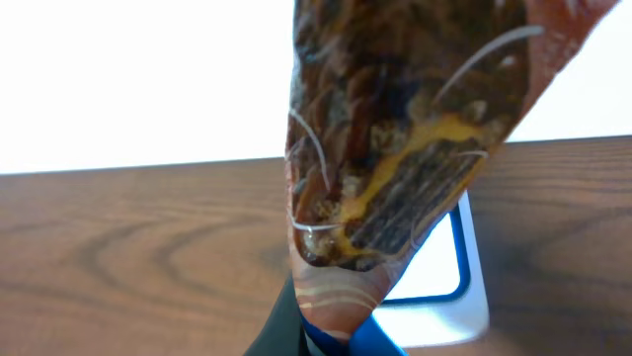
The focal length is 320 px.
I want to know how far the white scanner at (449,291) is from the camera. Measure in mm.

184 millimetres

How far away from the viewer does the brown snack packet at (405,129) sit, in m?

0.053 metres

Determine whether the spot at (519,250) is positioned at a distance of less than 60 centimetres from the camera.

yes

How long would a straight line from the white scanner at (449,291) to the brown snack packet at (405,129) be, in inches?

6.5 inches

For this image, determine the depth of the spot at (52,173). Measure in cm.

37.3 centimetres

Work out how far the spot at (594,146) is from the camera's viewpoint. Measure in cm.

27.8 centimetres

